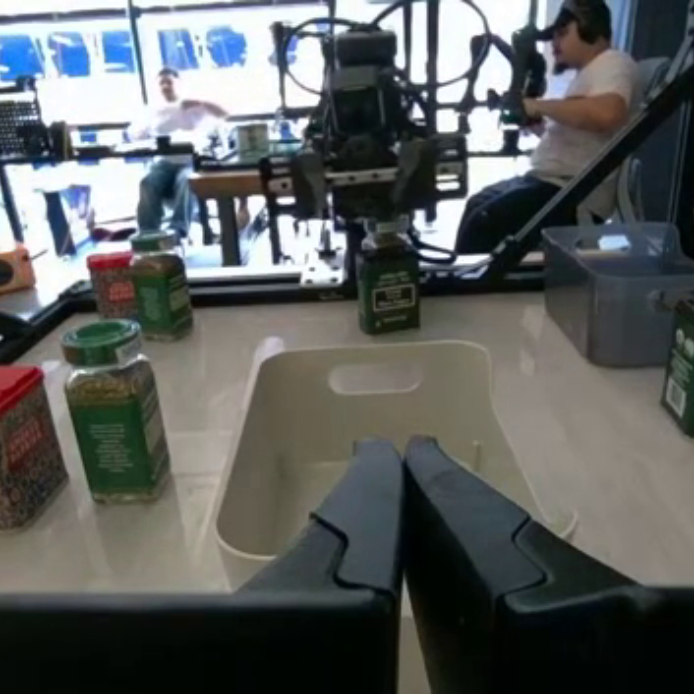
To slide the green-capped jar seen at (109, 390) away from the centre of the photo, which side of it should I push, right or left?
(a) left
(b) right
b
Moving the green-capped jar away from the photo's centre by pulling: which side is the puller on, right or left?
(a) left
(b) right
a
